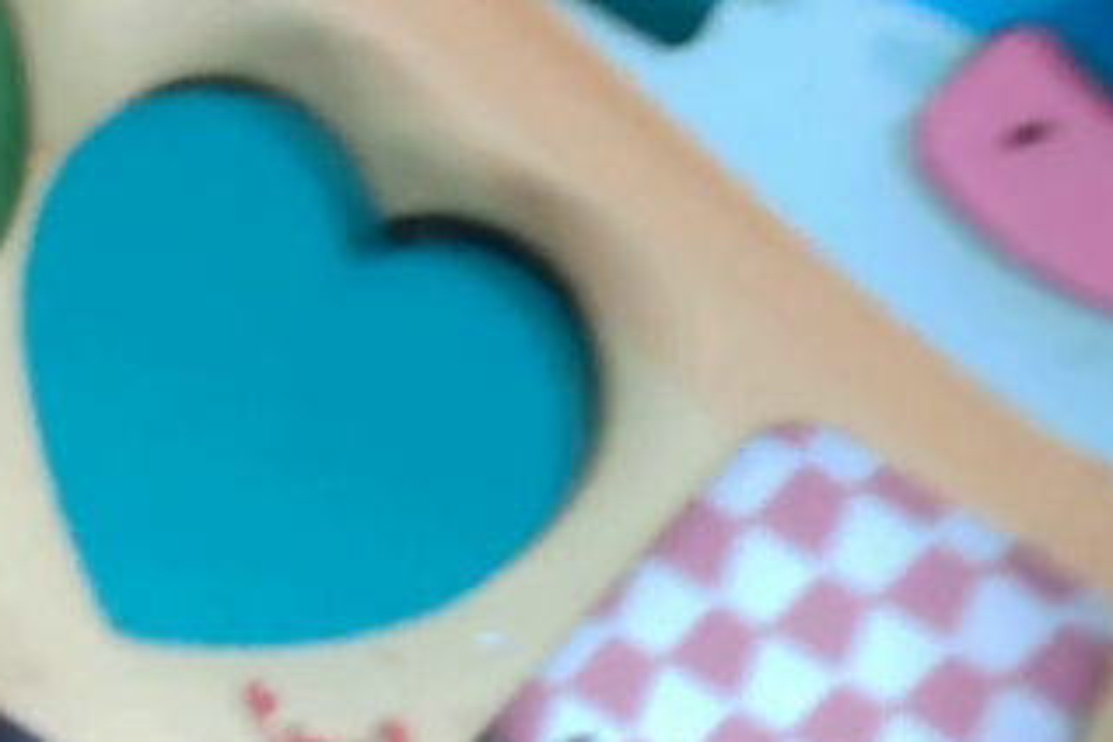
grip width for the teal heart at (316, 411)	2.6 centimeters.
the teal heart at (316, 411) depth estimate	10.0 centimeters.
